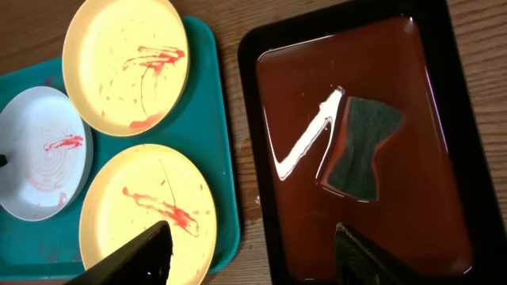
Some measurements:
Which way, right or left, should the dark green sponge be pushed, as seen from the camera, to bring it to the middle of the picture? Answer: Left.
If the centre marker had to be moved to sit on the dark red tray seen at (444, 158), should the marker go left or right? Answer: Right.
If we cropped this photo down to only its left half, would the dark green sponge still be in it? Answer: No.
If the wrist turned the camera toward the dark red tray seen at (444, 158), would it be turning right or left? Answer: Right.
